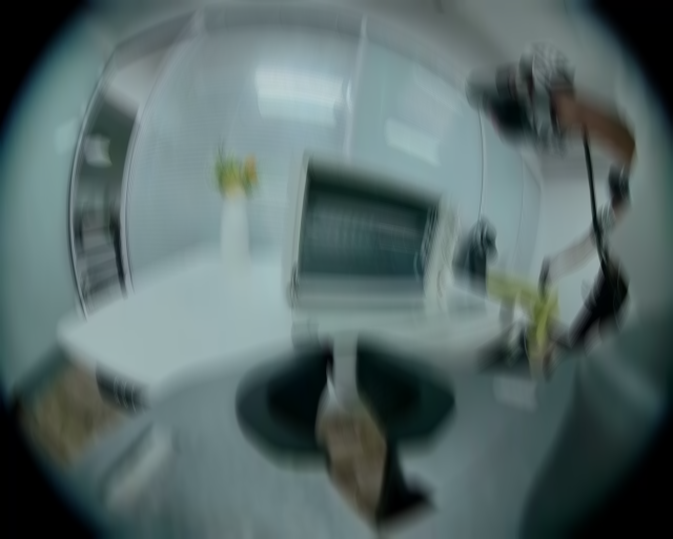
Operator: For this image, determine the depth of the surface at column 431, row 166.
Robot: Roughly 72.3 cm
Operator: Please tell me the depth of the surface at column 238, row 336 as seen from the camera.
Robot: Roughly 17.9 cm
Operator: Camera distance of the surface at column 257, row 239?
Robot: Roughly 62.4 cm
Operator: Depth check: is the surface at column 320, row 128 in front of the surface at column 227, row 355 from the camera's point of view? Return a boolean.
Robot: False
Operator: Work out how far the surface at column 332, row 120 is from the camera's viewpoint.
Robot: Roughly 56.4 cm
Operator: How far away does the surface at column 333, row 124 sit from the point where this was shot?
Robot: Roughly 57.1 cm
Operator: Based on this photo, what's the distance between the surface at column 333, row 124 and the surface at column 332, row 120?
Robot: Roughly 2.3 cm
